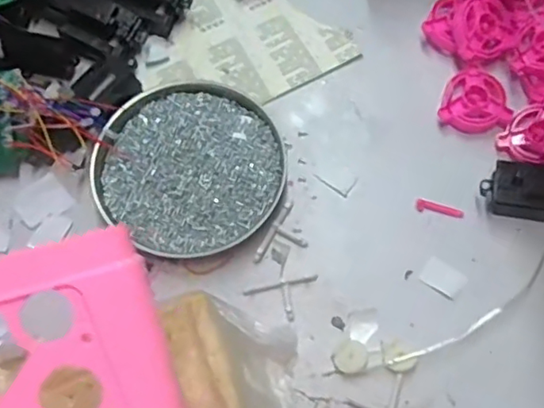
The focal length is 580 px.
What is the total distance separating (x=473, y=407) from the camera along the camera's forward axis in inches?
14.70

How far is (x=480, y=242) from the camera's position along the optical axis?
0.415 m

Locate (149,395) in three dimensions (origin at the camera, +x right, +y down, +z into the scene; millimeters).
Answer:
(-52, 82, 252)

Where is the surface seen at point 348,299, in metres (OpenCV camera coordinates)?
(0.055, 0.068, 0.406)

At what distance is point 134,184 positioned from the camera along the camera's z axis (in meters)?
0.439

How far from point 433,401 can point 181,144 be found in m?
0.255

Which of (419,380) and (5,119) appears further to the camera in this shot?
(5,119)

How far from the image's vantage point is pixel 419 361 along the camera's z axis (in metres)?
0.383

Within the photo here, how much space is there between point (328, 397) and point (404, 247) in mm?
119

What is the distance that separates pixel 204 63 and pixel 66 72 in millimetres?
108

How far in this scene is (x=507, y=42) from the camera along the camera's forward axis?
1.498ft

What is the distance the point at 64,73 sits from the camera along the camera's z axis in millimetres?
476

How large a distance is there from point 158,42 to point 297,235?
0.201 m

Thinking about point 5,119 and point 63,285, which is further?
point 5,119

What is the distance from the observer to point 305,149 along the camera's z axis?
45.1cm

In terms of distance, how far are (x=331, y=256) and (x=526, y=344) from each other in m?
0.148

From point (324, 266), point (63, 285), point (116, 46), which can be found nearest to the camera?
point (63, 285)

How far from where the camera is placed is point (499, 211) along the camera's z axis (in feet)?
1.380

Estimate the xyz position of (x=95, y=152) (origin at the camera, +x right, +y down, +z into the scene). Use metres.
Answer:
(-0.127, -0.037, 0.440)

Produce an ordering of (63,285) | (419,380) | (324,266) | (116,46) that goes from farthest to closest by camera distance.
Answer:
(116,46) → (324,266) → (419,380) → (63,285)

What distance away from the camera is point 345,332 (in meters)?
0.396

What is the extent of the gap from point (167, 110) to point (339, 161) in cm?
13.5

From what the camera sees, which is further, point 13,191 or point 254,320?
point 13,191
